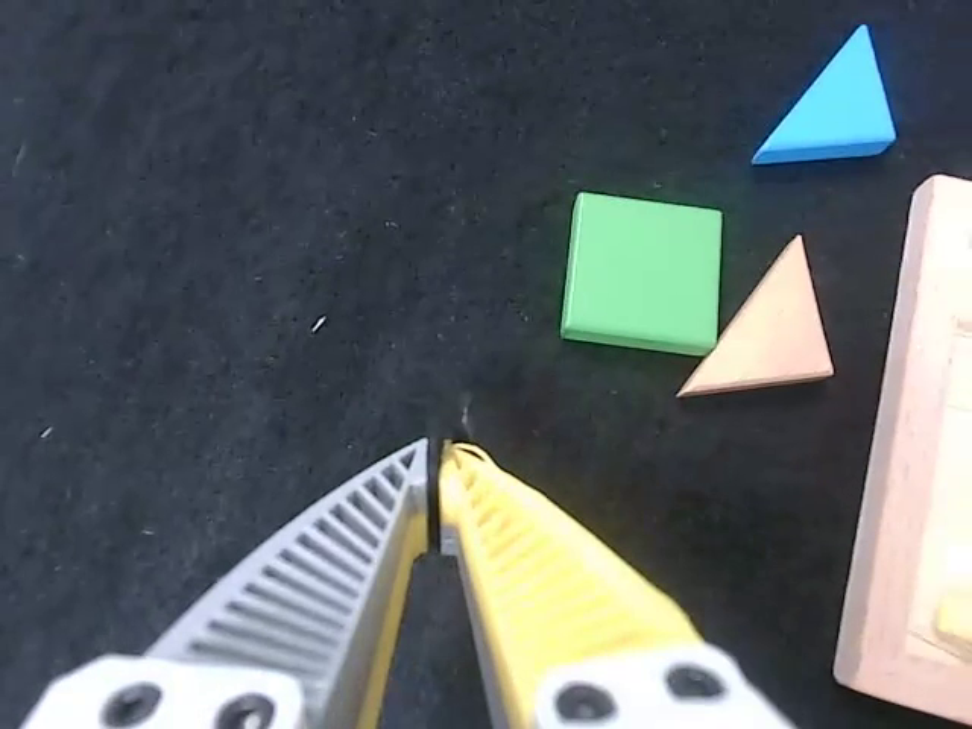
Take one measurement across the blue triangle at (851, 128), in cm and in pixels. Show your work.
Real size ≈ 2.4 cm
Edges: (804, 91), (880, 152)
Apparent size = √((880 - 804)² + (152 - 91)²) = 97 px
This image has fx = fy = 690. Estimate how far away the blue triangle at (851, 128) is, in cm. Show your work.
Distance = focal length · real size / apparent size = 690 · 2.4 / 97 = 17.1 cm
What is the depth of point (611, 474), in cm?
15.7
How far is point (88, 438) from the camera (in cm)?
16.1
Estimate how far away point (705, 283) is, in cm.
15.9
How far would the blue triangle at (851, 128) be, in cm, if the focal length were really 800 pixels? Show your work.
Distance = focal length · real size / apparent size = 800 · 2.4 / 97 = 19.8 cm
